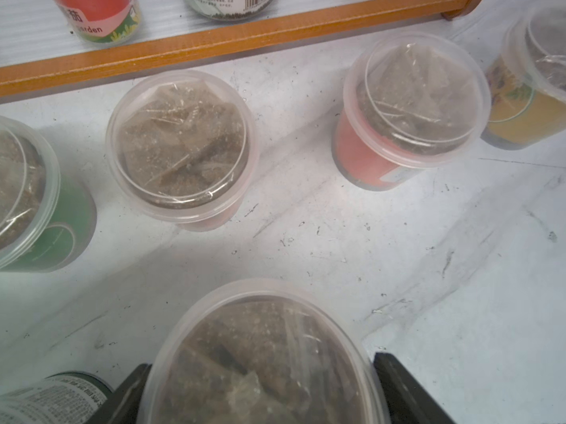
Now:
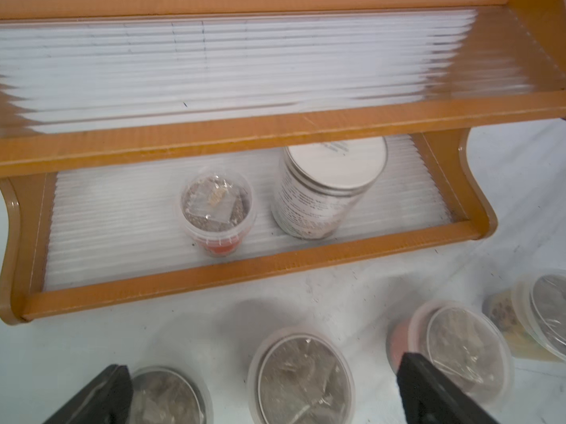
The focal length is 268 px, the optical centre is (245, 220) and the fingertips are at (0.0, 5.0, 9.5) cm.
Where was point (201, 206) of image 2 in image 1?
out of view
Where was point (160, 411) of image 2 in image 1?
out of view
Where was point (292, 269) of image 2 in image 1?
[203, 48]
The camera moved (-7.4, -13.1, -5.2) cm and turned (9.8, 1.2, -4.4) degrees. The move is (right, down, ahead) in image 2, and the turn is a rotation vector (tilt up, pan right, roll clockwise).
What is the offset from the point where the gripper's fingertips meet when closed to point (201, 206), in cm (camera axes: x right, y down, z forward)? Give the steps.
Match in image 1: out of view, so can't triangulate
Depth by eye ≈ 22.6 cm
Right of the camera = (x − centre x) × depth ÷ focal length = (201 − 245) × 22.6 ÷ 268 = -3.7 cm
Down from the camera = (y − centre y) × depth ÷ focal length = (206 − 220) × 22.6 ÷ 268 = -1.2 cm
From the fingertips = (right, down, depth) − fingertips = (-3.7, -1.2, 22.6) − (0.0, 5.0, 9.5) = (-3.7, -6.2, 13.1) cm
Between the fingers? no
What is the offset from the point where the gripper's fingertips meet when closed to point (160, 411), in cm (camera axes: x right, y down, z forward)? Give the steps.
Match in image 1: out of view, so can't triangulate
Depth by eye ≈ 17.9 cm
Right of the camera ≈ -5.7 cm
Down from the camera ≈ 12.0 cm
From the fingertips = (right, down, depth) − fingertips = (-5.7, 12.0, 17.9) − (0.0, 5.0, 9.5) = (-5.7, 7.0, 8.4) cm
Between the fingers? no
